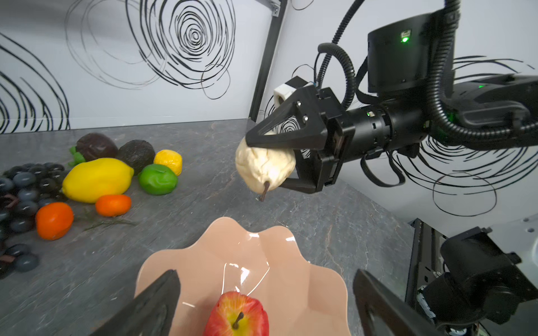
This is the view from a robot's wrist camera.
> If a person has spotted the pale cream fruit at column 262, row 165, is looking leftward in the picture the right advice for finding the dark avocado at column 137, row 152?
yes
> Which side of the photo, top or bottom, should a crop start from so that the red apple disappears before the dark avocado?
bottom
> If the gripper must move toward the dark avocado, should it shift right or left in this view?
left
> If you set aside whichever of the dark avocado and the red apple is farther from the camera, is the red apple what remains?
yes
